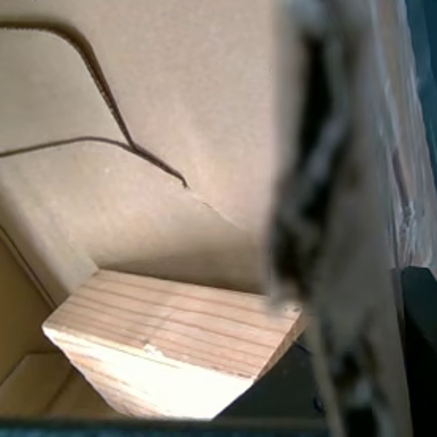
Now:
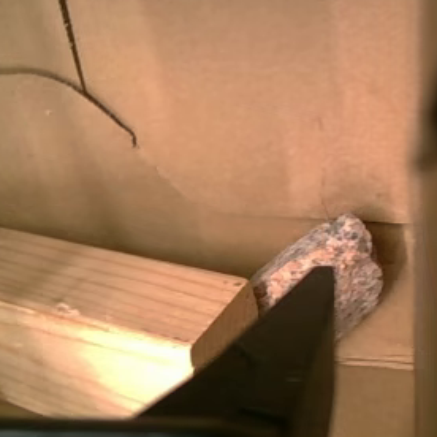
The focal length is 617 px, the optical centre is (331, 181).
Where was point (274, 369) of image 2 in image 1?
on the gripper
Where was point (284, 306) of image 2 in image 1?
on the gripper
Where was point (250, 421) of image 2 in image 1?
on the gripper
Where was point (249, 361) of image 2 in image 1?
on the gripper
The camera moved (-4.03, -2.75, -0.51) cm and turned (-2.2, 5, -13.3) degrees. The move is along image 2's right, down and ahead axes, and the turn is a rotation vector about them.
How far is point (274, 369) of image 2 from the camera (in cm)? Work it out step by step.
Same point in image 1: it moves with the camera, so can't triangulate
Depth ~ 6.8 cm
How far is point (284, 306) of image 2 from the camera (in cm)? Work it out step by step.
Same point in image 1: it moves with the camera, so can't triangulate
Depth ~ 8.8 cm
